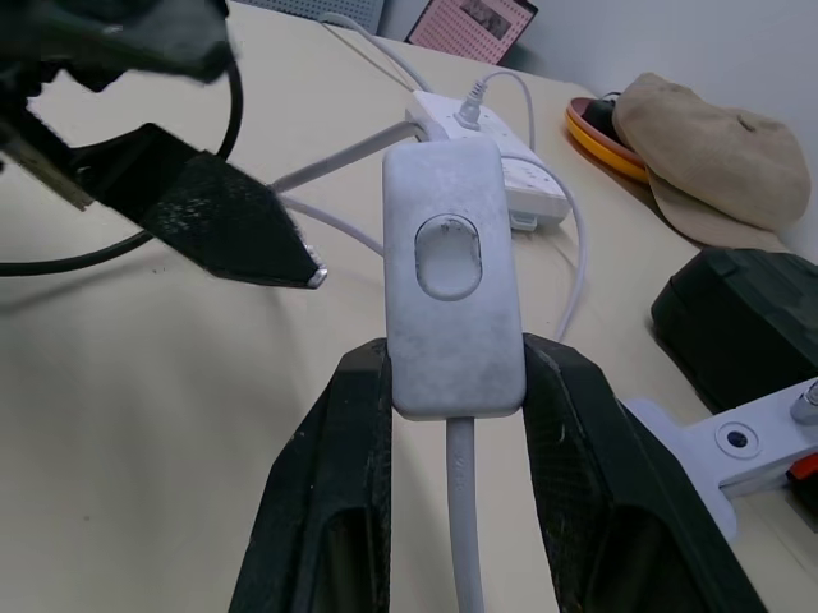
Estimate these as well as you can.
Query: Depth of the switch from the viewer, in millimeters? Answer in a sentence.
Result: The distance between the camera and the switch comes out to 93 mm.
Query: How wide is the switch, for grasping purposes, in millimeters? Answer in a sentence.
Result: A grasp on the switch requires a jaw opening of about 12 mm.
